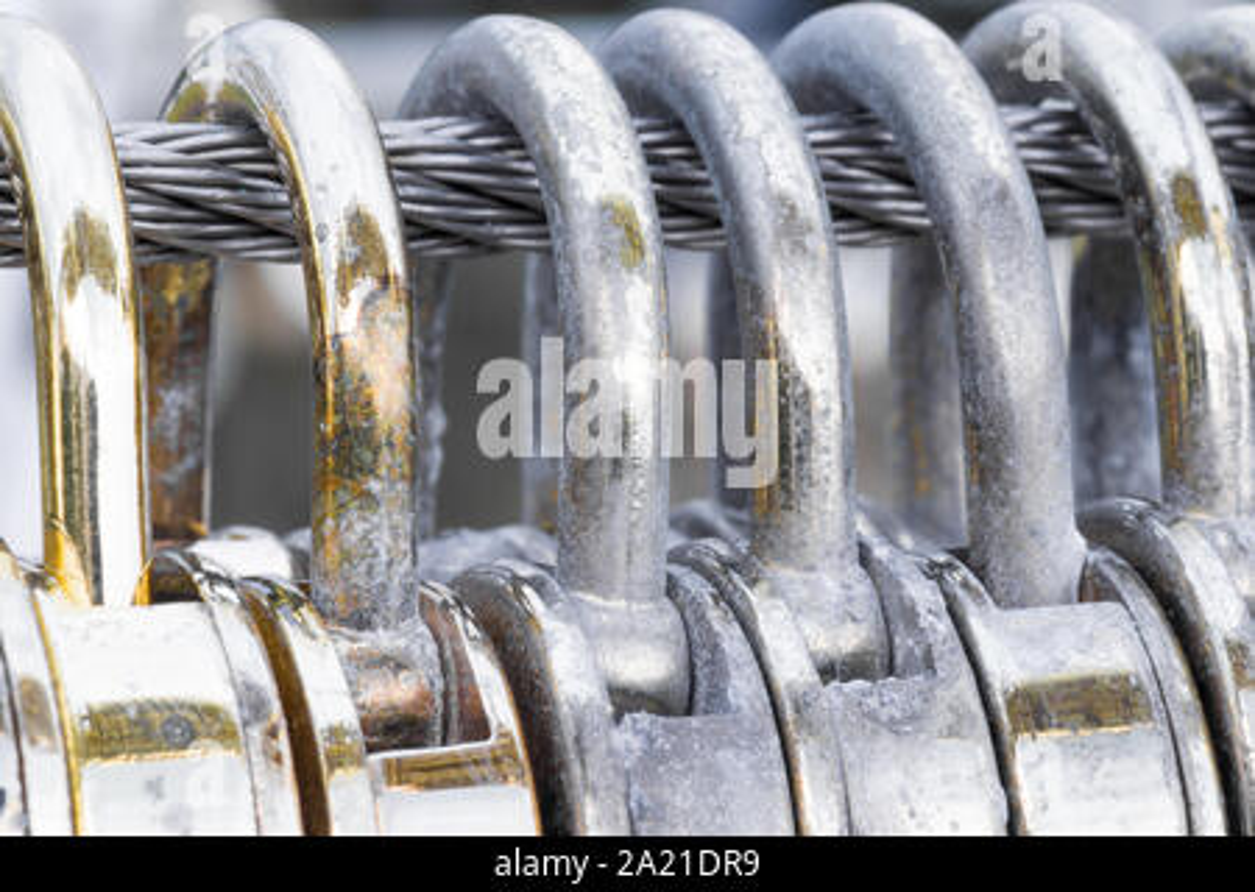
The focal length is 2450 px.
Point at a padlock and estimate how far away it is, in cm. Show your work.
Position in the image: (609, 592)
Endpoints: (531, 23), (665, 832)
Span in pixels = sqrt((665 - 531)^2 + (832 - 23)^2) = 820 px
Real span ≈ 4.7 cm
Distance = focal length * real span / span in pixels = 2450 * 4.7 / 820 = 14.0 cm
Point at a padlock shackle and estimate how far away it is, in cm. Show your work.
Position in the image: (336, 299)
Endpoints: (269, 20), (369, 628)
Span in pixels = sqrt((369 - 269)^2 + (628 - 20)^2) = 616 px
Real span ≈ 3.4 cm
Distance = focal length * real span / span in pixels = 2450 * 3.4 / 616 = 13.5 cm
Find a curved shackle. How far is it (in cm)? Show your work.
Position in the image: (587, 291)
Endpoints: (525, 18), (670, 648)
Span in pixels = sqrt((670 - 525)^2 + (648 - 18)^2) = 646 px
Real span ≈ 3.7 cm
Distance = focal length * real span / span in pixels = 2450 * 3.7 / 646 = 14.0 cm
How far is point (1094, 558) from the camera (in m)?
0.149
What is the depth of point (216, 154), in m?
0.143
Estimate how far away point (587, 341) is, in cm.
13.9
